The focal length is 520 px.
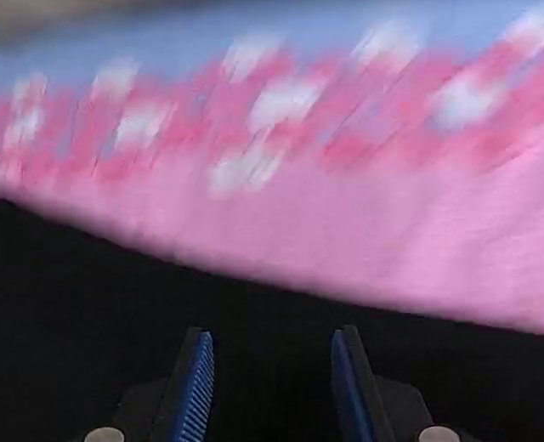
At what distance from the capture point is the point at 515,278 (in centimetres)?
18.4

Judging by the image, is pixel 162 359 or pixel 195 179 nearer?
pixel 162 359

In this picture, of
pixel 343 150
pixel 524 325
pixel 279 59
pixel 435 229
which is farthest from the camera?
pixel 279 59

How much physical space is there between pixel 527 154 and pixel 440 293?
3.83 inches

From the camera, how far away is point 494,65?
11.18 inches

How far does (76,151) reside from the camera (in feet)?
0.966

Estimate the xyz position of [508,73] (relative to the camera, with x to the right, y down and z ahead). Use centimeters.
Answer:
(13.9, -8.6, 27.6)

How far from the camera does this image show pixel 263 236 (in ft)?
0.753

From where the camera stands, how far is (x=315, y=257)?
0.707 feet

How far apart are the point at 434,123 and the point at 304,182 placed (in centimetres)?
7.9

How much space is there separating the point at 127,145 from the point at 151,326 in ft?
0.457

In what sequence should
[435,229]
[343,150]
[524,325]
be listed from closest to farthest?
1. [524,325]
2. [435,229]
3. [343,150]

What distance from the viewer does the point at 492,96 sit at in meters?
0.269

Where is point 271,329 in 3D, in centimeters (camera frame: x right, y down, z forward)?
(0.0, 3.7, 17.6)

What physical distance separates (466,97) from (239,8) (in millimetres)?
190

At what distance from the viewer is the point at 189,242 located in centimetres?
23.3

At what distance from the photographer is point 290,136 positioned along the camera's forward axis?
0.906ft

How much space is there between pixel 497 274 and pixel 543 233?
0.103 ft

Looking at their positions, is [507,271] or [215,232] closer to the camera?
[507,271]

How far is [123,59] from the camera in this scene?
35.9 centimetres

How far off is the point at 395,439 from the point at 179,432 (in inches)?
1.40

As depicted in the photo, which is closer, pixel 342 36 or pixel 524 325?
pixel 524 325

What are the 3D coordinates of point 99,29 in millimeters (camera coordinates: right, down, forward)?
(-143, -159, 397)
